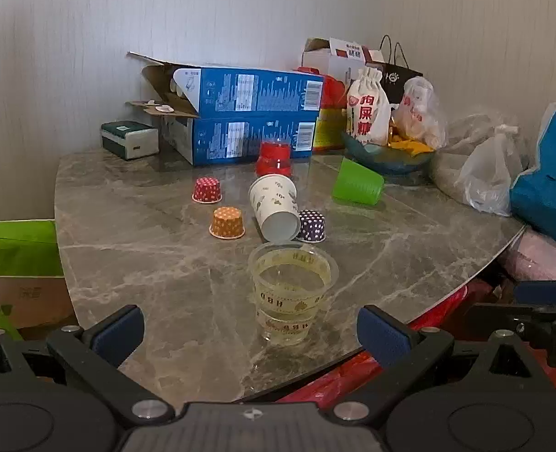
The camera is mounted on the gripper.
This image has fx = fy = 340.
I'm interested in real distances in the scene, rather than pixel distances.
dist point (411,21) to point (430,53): 0.148 m
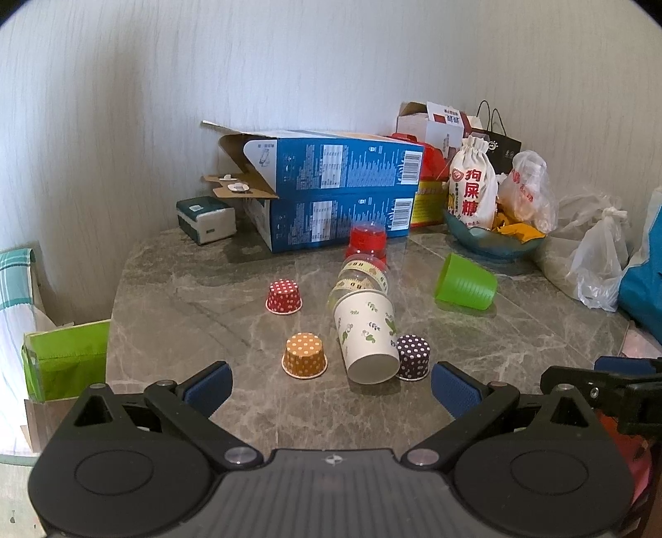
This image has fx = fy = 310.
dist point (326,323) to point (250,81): 0.576 m
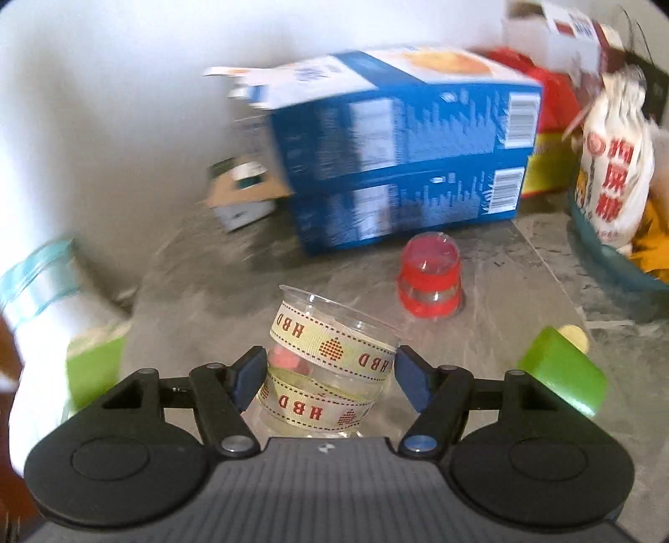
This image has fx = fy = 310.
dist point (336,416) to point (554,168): 0.471 m
